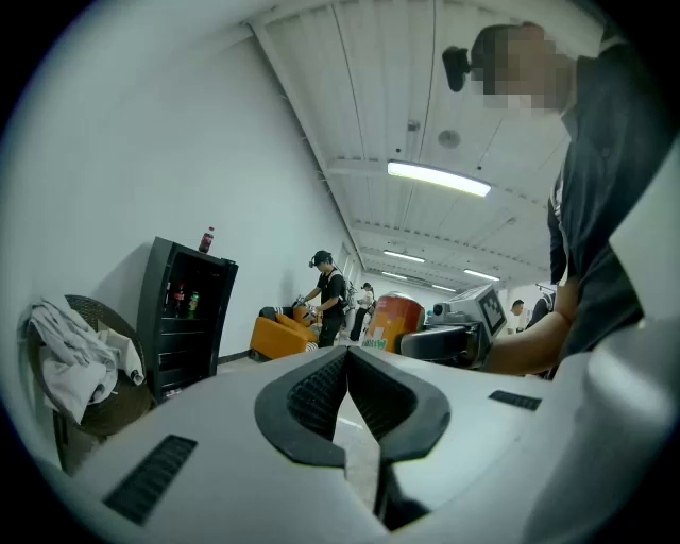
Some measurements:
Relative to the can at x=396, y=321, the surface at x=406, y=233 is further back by 10.5 ft.
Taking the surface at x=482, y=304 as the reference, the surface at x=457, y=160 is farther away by 4.0 ft.
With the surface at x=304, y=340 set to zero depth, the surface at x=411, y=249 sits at 7.7 ft.
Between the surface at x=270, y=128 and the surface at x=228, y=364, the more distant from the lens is the surface at x=228, y=364.
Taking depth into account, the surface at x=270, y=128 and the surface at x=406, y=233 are 10.1 ft apart.
